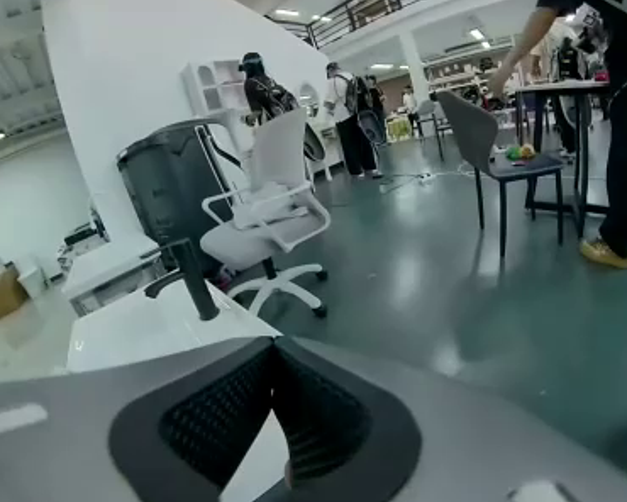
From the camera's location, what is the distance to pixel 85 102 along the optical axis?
109.4 cm

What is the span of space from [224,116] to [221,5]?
5.318 feet

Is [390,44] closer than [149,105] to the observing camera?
No

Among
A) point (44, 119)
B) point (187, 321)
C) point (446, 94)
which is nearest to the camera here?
point (187, 321)

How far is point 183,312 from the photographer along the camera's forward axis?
21.53 inches

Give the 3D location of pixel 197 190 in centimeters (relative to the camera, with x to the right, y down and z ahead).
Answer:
(-67.9, -34.4, 136.4)

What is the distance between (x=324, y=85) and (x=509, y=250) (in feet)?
12.452

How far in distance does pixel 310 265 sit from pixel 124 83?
244.6 cm

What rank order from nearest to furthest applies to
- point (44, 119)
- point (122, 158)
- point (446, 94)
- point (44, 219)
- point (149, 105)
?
point (446, 94), point (122, 158), point (149, 105), point (44, 119), point (44, 219)

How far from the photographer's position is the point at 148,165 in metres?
1.228

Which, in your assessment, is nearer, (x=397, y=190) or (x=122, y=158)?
(x=122, y=158)

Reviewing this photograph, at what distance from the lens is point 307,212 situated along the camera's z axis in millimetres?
1060

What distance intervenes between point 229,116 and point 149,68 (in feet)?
3.327

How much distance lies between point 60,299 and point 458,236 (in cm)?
470.5

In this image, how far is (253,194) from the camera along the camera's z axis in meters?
1.190

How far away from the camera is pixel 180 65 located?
2.072 m

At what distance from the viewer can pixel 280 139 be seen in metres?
1.071

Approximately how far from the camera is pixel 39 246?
294.0 centimetres

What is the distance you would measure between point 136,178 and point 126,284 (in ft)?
2.232

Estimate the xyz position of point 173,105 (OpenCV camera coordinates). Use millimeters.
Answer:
(-1450, -1503, 2143)

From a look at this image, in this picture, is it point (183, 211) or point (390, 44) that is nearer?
point (183, 211)

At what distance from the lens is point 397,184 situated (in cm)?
260.6

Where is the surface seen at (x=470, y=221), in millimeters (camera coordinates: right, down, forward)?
(1007, -163, 1537)
